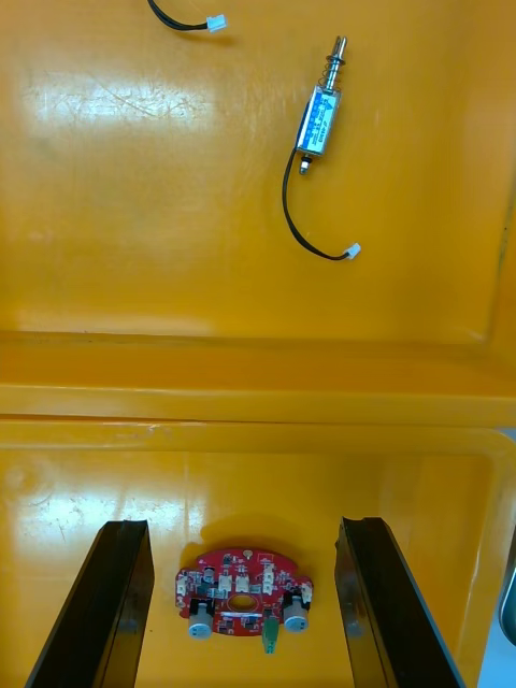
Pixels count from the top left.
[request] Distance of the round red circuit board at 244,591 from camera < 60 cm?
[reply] Yes.
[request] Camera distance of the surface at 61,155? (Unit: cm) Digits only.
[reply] 21.7
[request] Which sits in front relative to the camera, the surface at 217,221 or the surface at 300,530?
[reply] surface at 217,221
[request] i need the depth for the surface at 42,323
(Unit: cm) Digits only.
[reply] 24.1
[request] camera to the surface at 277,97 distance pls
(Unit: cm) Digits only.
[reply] 21.0
